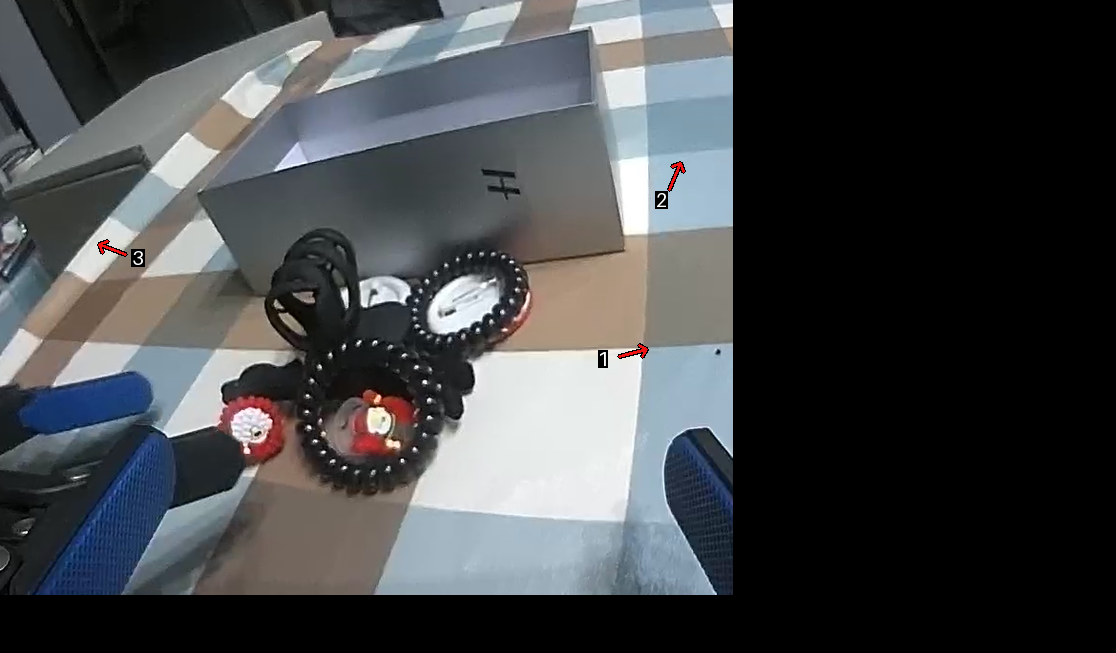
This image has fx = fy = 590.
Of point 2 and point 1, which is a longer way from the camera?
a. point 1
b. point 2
b. point 2

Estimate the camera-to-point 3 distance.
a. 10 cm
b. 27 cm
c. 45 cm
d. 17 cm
c. 45 cm

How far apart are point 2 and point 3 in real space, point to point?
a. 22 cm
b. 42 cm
b. 42 cm

